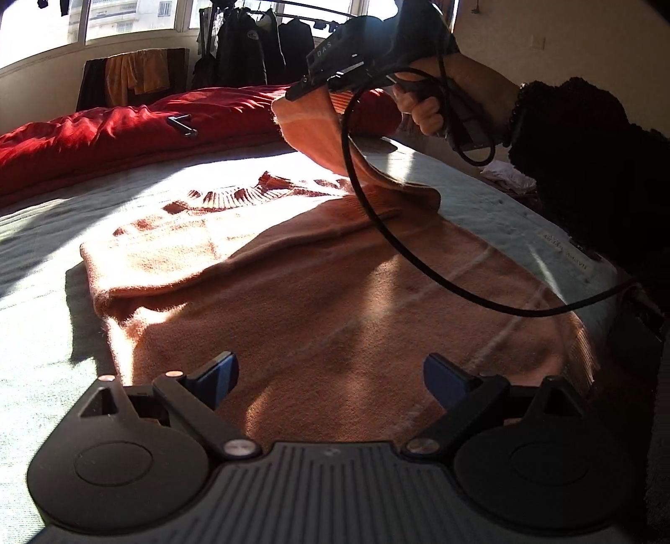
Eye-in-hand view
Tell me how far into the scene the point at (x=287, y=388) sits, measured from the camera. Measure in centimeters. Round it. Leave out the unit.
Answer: 20
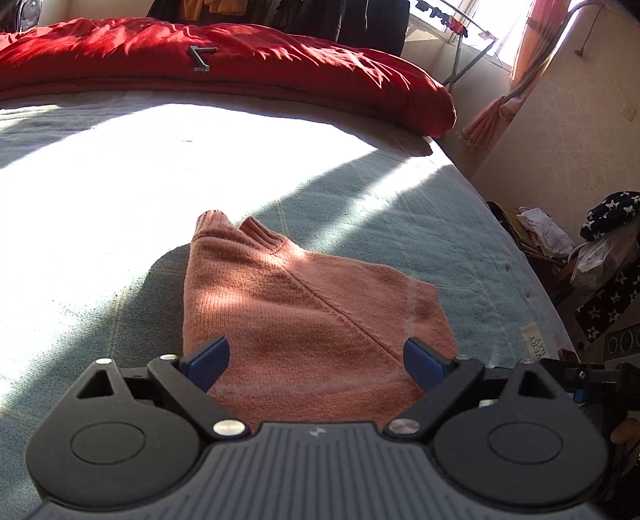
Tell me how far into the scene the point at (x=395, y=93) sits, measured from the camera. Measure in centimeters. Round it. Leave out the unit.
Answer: 69
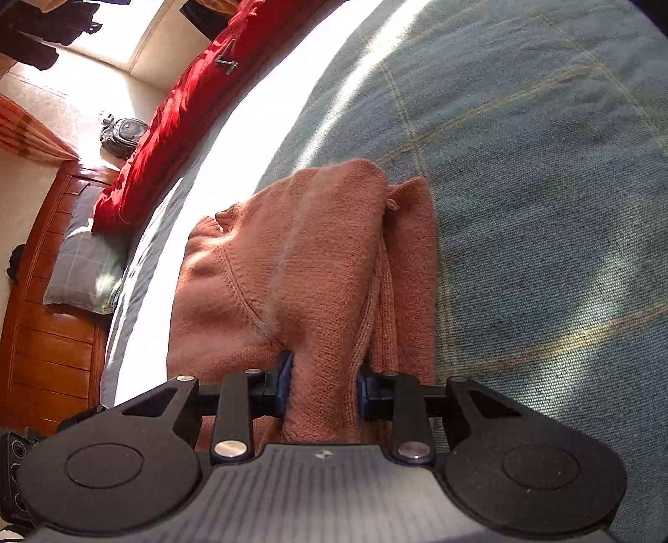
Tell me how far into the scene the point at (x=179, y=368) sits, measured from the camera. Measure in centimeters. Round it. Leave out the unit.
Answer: 21
